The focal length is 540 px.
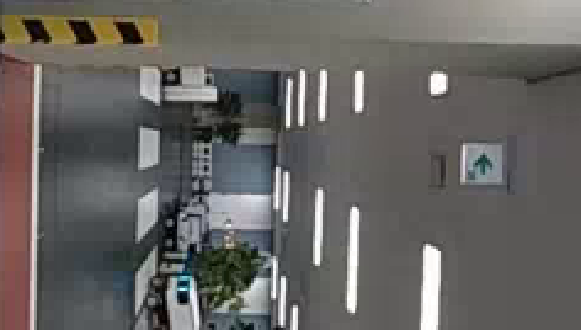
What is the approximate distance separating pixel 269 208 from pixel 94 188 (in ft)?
16.055

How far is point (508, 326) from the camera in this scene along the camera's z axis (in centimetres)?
324.7

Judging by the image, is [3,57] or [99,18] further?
[3,57]

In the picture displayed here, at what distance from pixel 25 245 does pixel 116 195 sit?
2.518 meters

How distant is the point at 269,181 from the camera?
9.143 m

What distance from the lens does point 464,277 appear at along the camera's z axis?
3819 millimetres

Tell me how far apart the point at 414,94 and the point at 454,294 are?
176.3 centimetres

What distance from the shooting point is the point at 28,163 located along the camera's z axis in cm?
283.1

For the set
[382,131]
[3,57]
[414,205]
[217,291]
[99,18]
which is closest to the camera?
[99,18]

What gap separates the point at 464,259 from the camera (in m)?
3.825

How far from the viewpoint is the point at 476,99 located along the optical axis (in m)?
3.714

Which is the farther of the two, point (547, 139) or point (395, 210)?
point (395, 210)

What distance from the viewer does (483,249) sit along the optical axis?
357.2 cm

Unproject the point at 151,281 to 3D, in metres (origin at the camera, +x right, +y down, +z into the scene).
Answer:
(-2.091, 1.756, 7.805)

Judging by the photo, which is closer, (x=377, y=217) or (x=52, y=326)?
(x=52, y=326)

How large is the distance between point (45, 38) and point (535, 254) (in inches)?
103.25

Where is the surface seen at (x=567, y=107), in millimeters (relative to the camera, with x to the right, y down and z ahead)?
(1291, -278, 2759)

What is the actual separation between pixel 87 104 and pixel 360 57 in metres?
2.529

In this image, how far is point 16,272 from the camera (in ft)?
9.064

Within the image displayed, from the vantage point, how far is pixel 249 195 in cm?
907.2

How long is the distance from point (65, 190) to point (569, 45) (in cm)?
312.3

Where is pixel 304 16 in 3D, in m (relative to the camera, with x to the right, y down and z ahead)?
(0.045, -0.583, 2.107)

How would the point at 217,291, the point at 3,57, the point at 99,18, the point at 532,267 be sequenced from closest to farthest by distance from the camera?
the point at 99,18 → the point at 3,57 → the point at 532,267 → the point at 217,291
